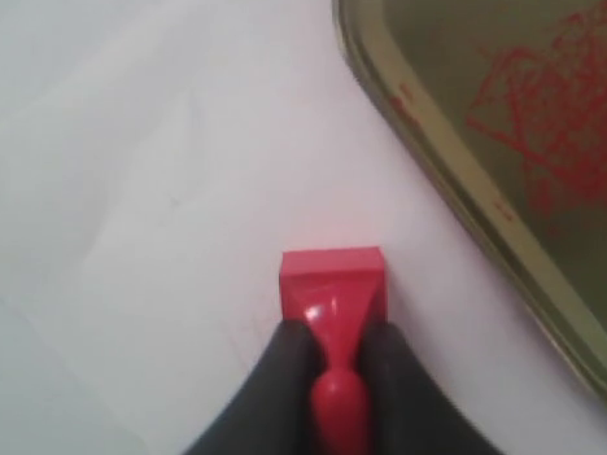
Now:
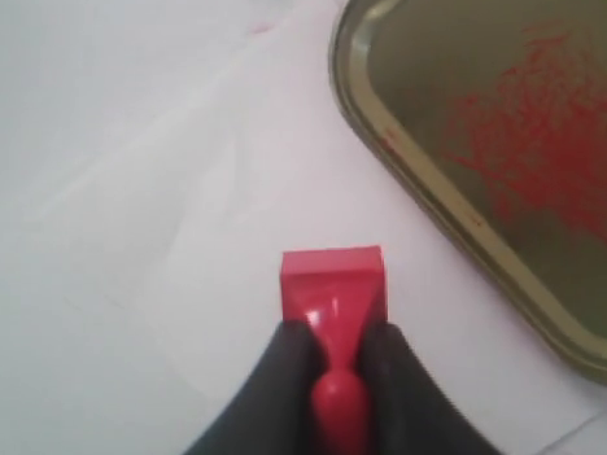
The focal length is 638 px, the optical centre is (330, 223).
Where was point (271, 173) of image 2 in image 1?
[259, 56]
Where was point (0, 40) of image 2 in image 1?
out of view
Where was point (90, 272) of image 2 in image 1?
out of view
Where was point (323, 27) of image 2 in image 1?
out of view
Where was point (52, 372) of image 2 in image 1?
out of view
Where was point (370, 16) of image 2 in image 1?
out of view
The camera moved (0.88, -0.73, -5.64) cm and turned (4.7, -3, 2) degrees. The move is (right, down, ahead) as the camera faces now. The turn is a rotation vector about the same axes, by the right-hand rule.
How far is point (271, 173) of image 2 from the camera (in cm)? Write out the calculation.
In image 1: (259, 56)
Lens distortion: small
Without the rotation = (259, 56) rotated by (-4.7, 3, -2) degrees = (289, 113)
Disparity in y = 113 - 173 = -60 px
Pixels from centre = 113 - 223 = -110 px
Depth = (focal length · move down - pixels from centre · move ahead) / disparity = (638 · (-0.73) - (-110) · (-5.64)) / (-60) = (-465.74 - 620.4) / (-60) = -1086.14 / (-60) = 18.1 cm
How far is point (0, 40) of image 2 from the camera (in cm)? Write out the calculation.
In image 1: out of view, so can't triangulate
Depth ≈ 18.1 cm
